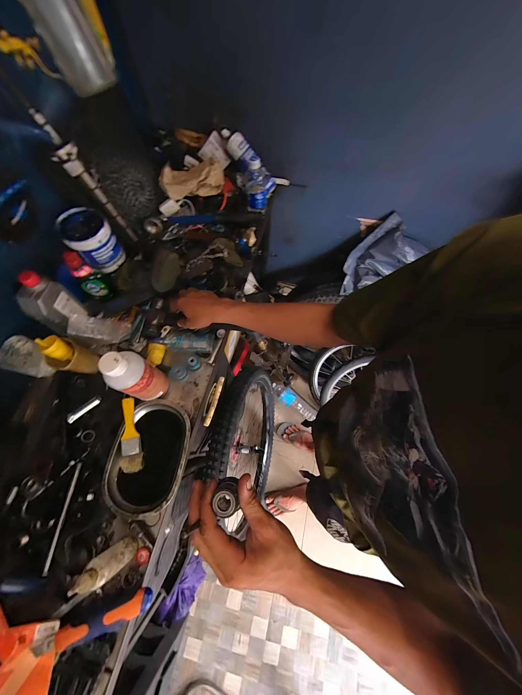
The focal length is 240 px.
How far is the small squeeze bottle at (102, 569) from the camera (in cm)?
39.4
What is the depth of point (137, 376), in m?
0.445
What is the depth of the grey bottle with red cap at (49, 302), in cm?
53.1
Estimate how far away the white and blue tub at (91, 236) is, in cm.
57.5
